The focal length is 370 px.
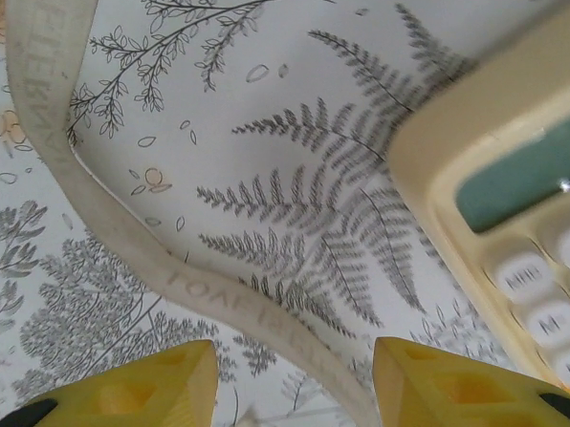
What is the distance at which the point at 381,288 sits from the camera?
0.148 meters

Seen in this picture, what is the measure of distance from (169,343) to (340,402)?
85 millimetres

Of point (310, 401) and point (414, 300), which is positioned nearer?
point (414, 300)

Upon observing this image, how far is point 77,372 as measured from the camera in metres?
0.196

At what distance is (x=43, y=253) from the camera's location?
175mm

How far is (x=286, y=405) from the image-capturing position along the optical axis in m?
0.177

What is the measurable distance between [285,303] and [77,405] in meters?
0.102

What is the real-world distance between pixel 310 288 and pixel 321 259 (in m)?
0.014

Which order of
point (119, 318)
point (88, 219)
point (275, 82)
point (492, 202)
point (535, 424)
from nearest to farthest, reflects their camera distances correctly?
point (535, 424)
point (492, 202)
point (275, 82)
point (88, 219)
point (119, 318)

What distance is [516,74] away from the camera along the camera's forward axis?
99 mm

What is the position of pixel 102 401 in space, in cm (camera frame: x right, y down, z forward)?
(-3.4, 3.5, 6.8)

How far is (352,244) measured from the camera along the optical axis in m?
0.144

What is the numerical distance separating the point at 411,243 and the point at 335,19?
0.272 ft

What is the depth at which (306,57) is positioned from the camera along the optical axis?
126 mm

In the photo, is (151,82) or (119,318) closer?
(151,82)

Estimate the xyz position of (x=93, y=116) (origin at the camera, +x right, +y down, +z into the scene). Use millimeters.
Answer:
(-76, -39, 148)

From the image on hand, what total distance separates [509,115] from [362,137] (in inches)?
1.83

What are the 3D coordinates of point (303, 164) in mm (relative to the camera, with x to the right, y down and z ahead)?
(7, -18, 138)

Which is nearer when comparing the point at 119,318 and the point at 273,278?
the point at 273,278

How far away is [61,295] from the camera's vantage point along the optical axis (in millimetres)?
181

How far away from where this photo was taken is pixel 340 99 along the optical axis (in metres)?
0.128

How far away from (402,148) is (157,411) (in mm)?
93

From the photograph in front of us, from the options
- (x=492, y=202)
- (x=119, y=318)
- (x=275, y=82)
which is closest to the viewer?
(x=492, y=202)
